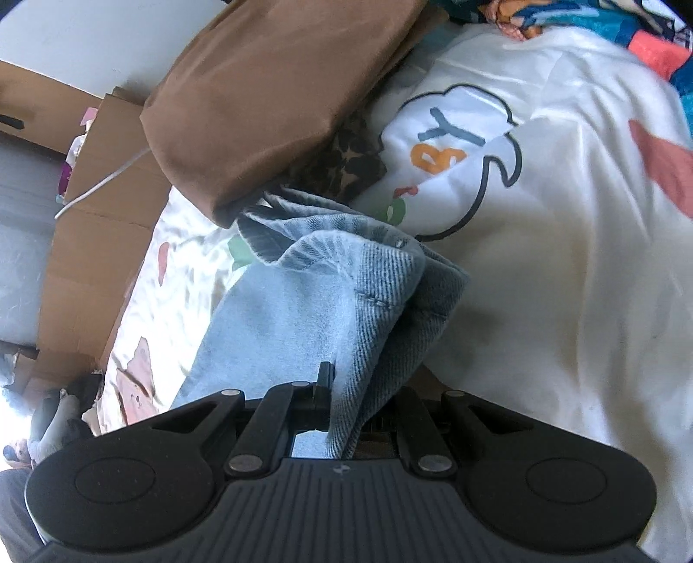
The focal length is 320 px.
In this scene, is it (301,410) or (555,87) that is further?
(555,87)

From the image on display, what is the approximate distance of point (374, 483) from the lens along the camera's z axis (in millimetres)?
53

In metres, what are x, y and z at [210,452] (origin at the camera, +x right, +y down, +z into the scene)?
(-0.032, 0.037, 0.065)

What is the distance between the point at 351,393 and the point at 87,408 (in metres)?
0.916

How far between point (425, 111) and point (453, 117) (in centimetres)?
2.4

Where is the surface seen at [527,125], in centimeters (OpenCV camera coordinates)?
(11.9, -10.9, 16.4)

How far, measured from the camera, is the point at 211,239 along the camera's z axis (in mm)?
374

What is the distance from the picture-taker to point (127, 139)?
1.317ft

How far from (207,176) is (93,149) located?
346 millimetres

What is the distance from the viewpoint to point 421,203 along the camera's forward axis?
206 mm

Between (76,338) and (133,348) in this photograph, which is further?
(76,338)

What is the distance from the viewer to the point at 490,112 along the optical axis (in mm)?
194

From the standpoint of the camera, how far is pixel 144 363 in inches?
18.21

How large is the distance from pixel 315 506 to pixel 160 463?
0.111 feet

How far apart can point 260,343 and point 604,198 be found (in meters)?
0.224

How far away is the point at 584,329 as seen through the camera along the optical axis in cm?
13.4

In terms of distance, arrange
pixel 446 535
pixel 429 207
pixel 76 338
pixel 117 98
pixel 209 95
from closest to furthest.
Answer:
pixel 446 535, pixel 429 207, pixel 209 95, pixel 117 98, pixel 76 338

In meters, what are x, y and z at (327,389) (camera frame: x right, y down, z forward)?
(-0.005, 0.032, 0.105)

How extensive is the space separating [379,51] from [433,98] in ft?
0.194

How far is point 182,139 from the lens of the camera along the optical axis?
255mm

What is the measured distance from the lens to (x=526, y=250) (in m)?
0.162

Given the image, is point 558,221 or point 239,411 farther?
point 558,221

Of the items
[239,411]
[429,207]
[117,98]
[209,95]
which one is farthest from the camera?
[117,98]
